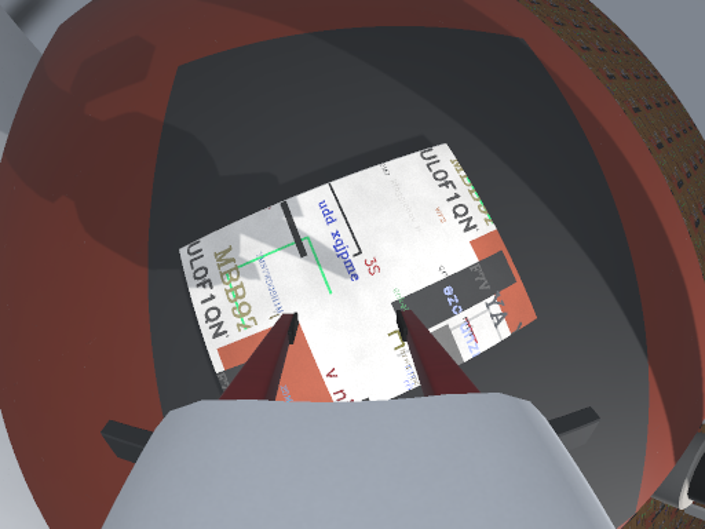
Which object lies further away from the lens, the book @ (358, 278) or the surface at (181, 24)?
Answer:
the surface at (181, 24)
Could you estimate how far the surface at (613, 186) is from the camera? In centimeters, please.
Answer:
17.7 cm
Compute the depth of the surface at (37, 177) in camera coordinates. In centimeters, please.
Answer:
18.1 cm
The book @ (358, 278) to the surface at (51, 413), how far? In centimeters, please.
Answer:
28.0 cm
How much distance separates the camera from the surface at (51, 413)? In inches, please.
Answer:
5.2 in
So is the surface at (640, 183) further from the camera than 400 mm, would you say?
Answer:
no
